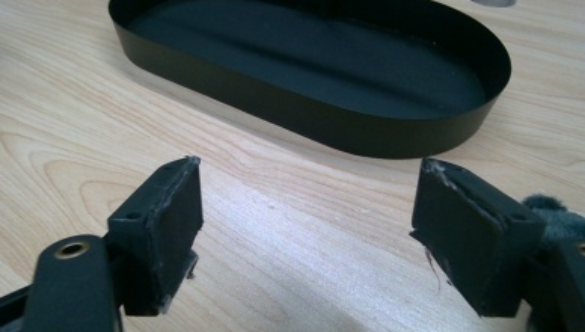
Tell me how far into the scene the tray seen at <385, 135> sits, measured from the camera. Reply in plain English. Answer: 174 mm from the camera.
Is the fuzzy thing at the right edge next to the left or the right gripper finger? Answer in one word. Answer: Right
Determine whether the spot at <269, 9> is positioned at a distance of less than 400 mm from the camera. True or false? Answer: True
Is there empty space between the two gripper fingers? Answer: Yes, there is.
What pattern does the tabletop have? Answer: It has a light wood-grain pattern with wavy lines.
